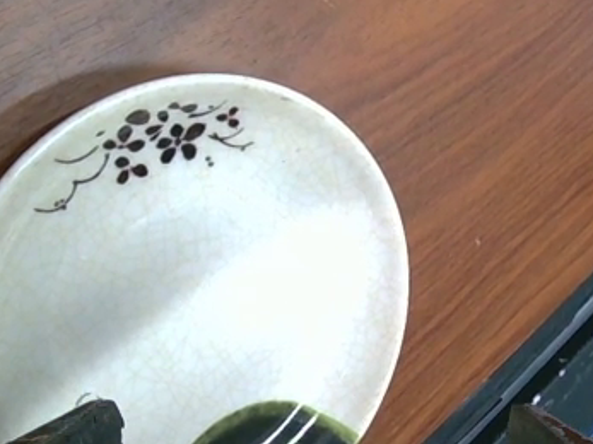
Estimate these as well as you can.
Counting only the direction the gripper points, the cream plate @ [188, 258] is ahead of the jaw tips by 6 cm.
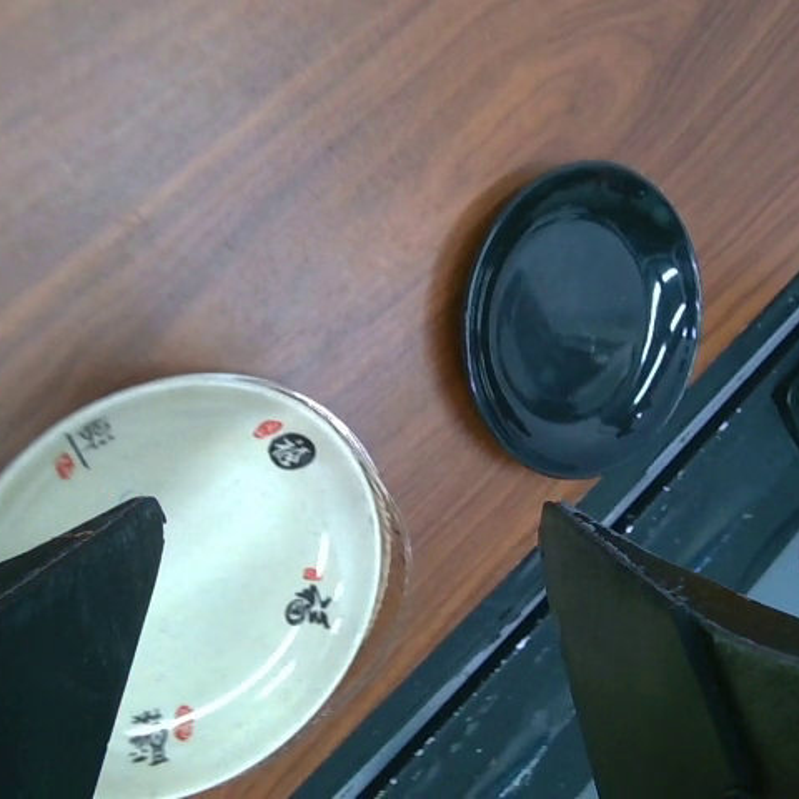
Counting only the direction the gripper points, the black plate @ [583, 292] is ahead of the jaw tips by 17 cm.
